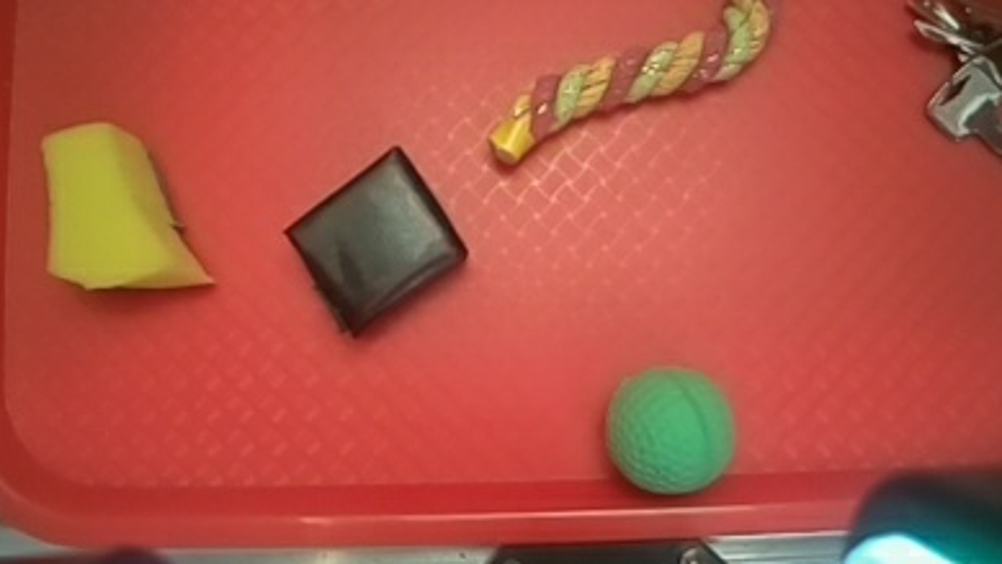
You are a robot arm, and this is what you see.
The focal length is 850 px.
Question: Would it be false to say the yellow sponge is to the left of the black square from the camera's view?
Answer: No

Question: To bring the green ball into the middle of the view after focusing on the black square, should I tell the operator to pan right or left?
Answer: Right

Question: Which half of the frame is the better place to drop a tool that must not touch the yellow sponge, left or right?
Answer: Right

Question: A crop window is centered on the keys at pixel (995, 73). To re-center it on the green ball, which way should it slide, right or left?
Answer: Left

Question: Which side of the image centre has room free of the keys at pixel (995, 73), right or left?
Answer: Left

